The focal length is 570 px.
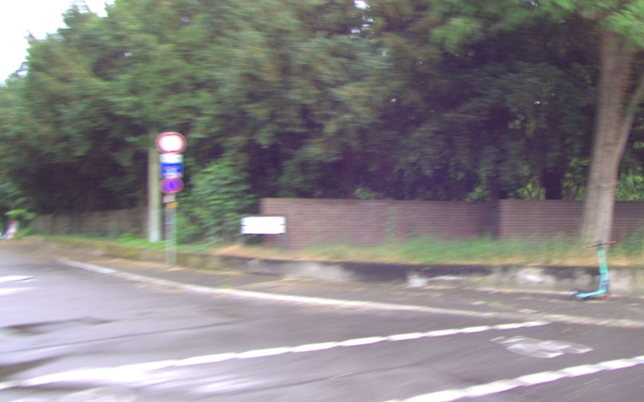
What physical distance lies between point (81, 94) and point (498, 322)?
17554 mm

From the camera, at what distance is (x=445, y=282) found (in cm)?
1286

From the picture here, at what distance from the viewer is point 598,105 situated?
45.6ft

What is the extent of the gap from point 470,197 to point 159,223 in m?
10.9

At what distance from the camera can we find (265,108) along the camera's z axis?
48.3ft

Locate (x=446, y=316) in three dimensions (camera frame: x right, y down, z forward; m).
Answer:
(2.20, 1.97, 9.89)

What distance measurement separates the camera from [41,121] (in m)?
25.7

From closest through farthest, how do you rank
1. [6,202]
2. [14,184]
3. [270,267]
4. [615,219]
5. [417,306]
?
1. [417,306]
2. [270,267]
3. [615,219]
4. [14,184]
5. [6,202]

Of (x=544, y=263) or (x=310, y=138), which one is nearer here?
(x=544, y=263)

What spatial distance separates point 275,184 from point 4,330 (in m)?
11.5

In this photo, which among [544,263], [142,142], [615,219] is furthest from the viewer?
[142,142]

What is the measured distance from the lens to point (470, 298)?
36.7 feet

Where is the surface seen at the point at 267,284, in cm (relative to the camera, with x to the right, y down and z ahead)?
(-119, 182, 1313)

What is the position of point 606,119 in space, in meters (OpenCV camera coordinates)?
(6.80, -1.89, 13.14)

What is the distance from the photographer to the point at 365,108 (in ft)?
45.1

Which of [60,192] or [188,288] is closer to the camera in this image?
[188,288]

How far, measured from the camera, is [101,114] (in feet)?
75.7

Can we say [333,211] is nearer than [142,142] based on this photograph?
Yes

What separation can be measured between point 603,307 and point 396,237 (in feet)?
23.8

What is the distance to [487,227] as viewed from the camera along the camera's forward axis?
1743 cm

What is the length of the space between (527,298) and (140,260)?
12842 millimetres

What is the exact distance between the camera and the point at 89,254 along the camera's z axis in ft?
78.2

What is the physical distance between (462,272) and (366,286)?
223 cm
